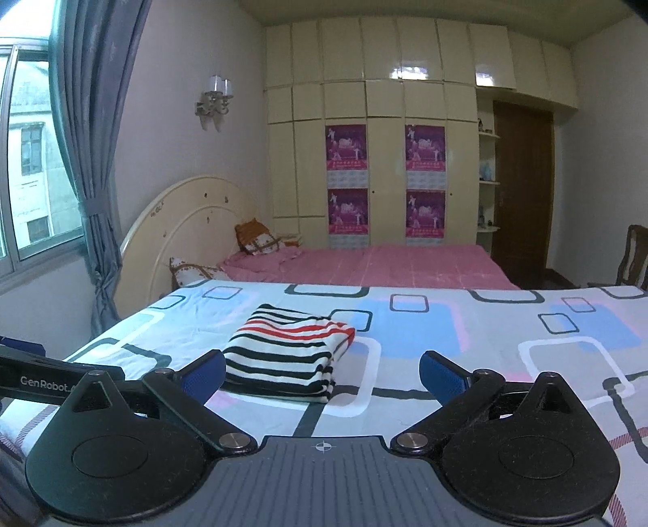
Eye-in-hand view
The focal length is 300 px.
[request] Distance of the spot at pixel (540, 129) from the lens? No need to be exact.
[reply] That's 2.4 m.
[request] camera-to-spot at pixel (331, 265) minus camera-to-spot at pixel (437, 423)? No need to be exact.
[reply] Around 2.0 m deeper.
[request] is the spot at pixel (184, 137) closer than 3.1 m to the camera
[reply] Yes
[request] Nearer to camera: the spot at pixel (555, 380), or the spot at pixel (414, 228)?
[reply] Should be the spot at pixel (555, 380).
